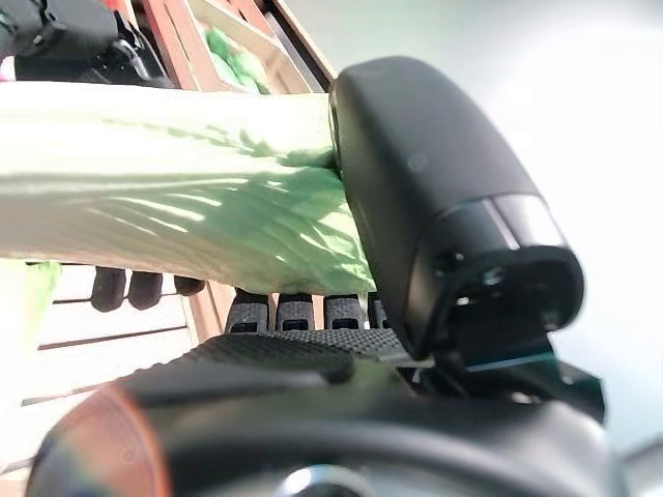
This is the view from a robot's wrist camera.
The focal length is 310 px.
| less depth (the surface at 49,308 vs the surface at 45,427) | the surface at 45,427 |
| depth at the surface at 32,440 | 371 millimeters |
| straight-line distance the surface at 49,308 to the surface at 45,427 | 170 millimeters |
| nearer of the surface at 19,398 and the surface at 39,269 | the surface at 19,398 |
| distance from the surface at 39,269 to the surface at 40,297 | 52 millimeters |
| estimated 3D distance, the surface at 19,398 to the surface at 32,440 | 56 millimeters |
